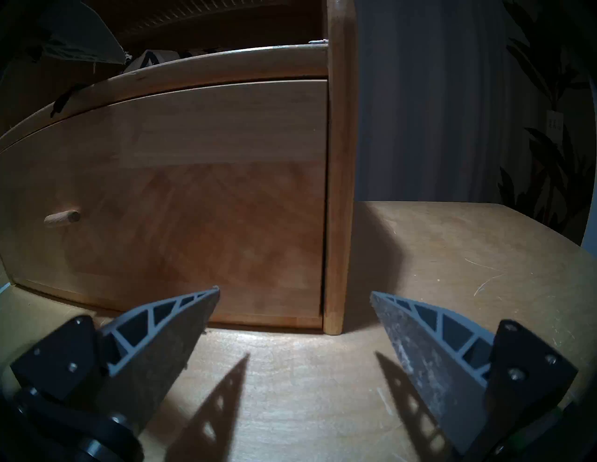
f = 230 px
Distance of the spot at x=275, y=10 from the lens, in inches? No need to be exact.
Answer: I'd estimate 10 inches.
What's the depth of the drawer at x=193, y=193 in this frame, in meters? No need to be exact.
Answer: 0.12 meters from the camera.
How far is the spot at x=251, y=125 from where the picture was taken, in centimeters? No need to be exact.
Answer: Approximately 11 centimeters.
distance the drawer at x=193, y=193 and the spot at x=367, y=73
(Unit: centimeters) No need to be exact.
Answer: About 96 centimeters.
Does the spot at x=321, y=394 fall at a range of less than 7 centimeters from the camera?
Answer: No
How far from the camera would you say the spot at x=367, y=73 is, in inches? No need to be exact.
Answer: The depth is 32 inches.
